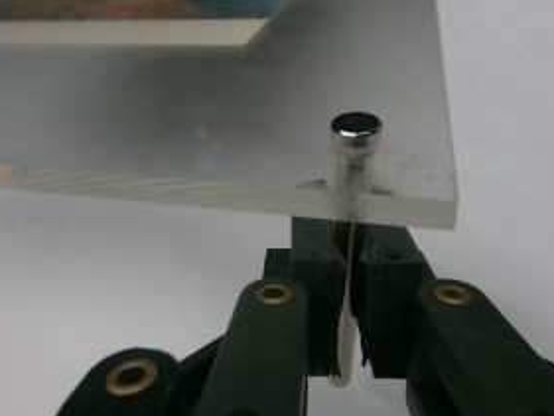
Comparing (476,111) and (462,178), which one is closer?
(462,178)

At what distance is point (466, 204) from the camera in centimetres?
15.6

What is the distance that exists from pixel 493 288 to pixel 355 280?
0.075 m

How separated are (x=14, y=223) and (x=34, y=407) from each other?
0.285 feet

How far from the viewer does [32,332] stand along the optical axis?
15.8cm

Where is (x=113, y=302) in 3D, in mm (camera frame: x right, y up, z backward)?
(-59, -34, -159)

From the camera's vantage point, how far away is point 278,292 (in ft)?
0.236

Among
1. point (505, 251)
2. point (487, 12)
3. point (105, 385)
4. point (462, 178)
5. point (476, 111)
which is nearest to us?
point (105, 385)

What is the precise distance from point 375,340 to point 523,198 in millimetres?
112

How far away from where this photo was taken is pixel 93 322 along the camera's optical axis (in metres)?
0.156

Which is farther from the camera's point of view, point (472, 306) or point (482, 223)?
point (482, 223)

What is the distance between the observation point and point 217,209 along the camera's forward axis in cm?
17.7

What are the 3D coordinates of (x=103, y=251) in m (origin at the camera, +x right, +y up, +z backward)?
(-0.069, -0.017, -0.175)

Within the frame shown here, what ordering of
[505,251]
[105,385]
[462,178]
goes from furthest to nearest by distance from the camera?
[462,178], [505,251], [105,385]

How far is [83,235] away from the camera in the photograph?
0.599 ft

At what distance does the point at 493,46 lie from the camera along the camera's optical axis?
0.688ft

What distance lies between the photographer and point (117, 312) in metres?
0.157

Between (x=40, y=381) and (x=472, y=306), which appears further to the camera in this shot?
(x=40, y=381)

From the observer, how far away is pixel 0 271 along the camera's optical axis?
17.9 cm

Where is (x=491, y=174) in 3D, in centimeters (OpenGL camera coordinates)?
(8.4, 1.3, -16.2)

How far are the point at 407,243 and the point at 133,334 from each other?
109 mm

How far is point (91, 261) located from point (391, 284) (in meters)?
0.137
